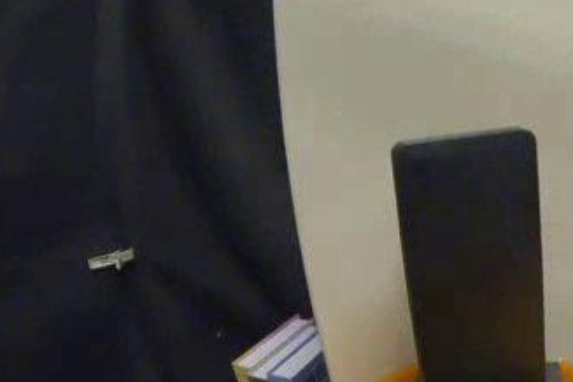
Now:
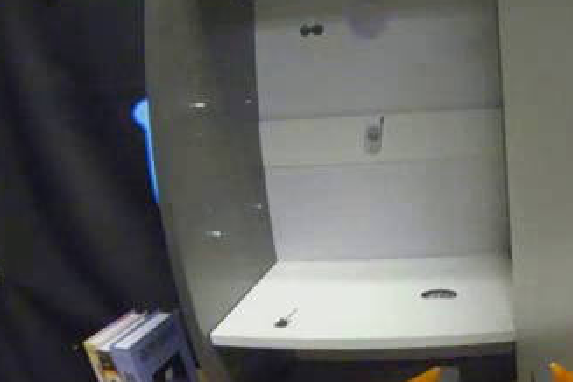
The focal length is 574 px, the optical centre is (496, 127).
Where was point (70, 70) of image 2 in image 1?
[222, 16]
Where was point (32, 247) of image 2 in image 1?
[176, 221]
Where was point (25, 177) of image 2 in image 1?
[171, 137]
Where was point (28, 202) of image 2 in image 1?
[175, 164]
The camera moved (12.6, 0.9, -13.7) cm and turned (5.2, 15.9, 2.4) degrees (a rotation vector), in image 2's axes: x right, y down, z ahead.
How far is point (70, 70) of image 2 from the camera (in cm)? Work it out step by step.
In image 1: (222, 16)
Lens distortion: too large to triangulate
Depth ≈ 84.0 cm
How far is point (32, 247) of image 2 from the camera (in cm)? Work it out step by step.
In image 1: (176, 221)
Lens distortion: too large to triangulate
Depth ≈ 81.0 cm
